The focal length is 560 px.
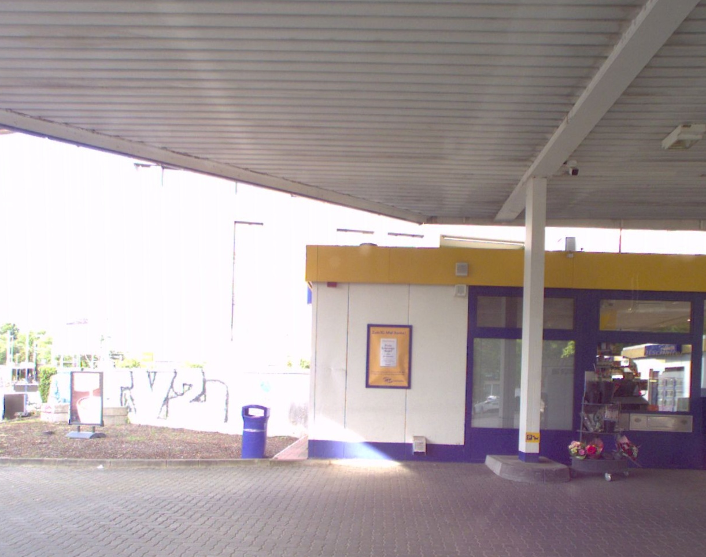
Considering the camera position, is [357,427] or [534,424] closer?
[534,424]

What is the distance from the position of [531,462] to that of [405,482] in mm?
1971

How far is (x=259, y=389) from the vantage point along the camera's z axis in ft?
48.3

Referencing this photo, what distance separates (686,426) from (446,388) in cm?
396

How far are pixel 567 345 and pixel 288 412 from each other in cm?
733

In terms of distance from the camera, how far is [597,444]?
8672 millimetres

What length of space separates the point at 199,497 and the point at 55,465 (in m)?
4.14

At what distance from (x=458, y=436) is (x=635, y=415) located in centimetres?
293

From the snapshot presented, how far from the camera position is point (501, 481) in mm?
7447

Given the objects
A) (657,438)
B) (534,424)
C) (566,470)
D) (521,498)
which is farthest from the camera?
(657,438)

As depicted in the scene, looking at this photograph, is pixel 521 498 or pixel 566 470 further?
pixel 566 470

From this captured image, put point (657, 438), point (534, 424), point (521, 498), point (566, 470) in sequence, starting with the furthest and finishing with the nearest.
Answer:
point (657, 438), point (534, 424), point (566, 470), point (521, 498)

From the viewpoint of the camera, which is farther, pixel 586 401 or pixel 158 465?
pixel 158 465

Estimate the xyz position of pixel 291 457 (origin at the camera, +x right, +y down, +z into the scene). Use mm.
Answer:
(-1031, 2927, 9027)

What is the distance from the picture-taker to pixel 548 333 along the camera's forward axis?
9.29 metres

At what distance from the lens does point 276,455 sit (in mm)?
9309

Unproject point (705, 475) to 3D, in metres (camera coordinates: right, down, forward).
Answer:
(5.39, 2.94, 8.14)

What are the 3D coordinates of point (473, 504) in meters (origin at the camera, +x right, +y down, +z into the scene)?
(1.43, 2.60, 6.23)

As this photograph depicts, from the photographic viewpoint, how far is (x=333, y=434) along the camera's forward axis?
9.10m

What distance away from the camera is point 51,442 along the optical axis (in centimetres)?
1163

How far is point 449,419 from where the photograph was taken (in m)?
9.06

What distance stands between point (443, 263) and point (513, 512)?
4.50m

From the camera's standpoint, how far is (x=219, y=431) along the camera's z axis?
50.5 feet
